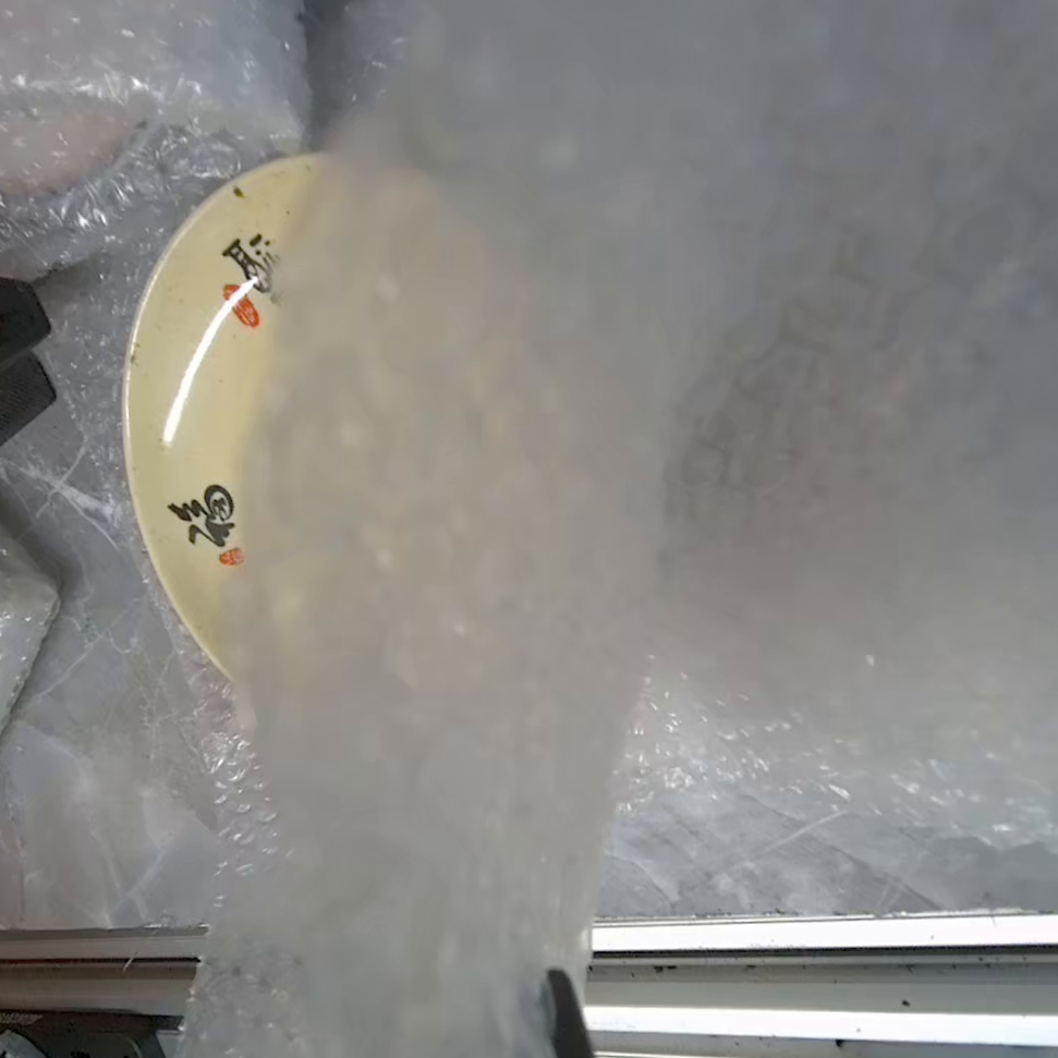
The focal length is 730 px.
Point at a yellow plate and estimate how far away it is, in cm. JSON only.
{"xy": [205, 341], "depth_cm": 22.3}
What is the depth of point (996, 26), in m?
0.15
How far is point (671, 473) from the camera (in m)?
0.19
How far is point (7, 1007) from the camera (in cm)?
39.1
